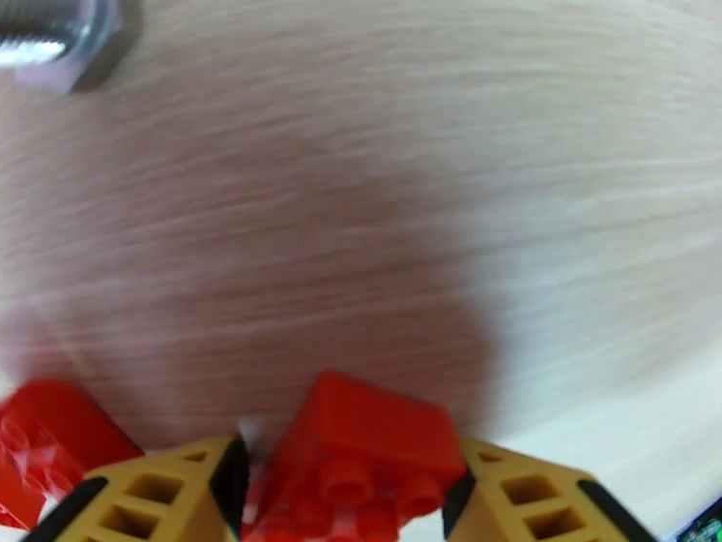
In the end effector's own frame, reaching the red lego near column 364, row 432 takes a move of 0.002 m right, 0.025 m up and 0.012 m back.
